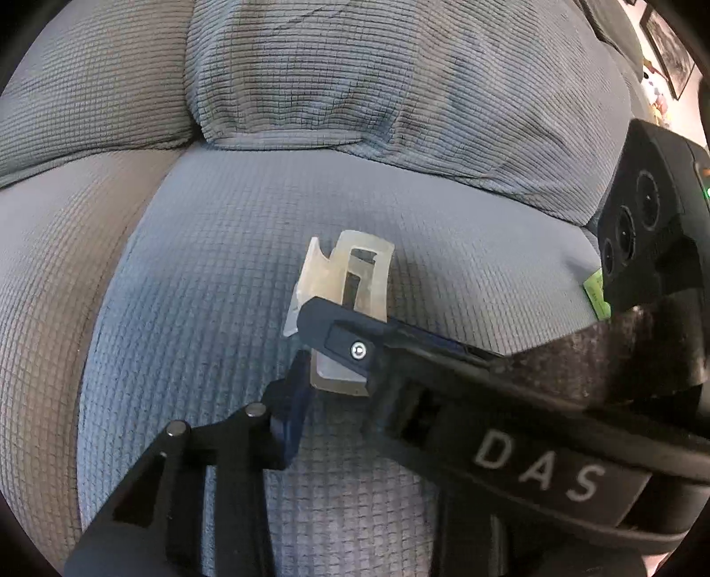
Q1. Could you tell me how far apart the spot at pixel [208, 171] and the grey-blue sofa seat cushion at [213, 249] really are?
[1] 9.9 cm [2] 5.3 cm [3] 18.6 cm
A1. [1] 9.9 cm

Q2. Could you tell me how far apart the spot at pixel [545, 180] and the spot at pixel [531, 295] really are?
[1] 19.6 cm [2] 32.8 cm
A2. [1] 19.6 cm

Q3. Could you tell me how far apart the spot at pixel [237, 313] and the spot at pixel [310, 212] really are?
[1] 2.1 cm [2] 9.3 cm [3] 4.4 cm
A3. [2] 9.3 cm

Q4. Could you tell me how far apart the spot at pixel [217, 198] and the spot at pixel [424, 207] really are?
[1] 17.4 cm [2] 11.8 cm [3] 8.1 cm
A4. [1] 17.4 cm

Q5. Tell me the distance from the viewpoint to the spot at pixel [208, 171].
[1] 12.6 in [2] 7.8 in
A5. [2] 7.8 in

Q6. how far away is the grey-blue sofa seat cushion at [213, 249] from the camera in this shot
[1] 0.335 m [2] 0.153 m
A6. [2] 0.153 m

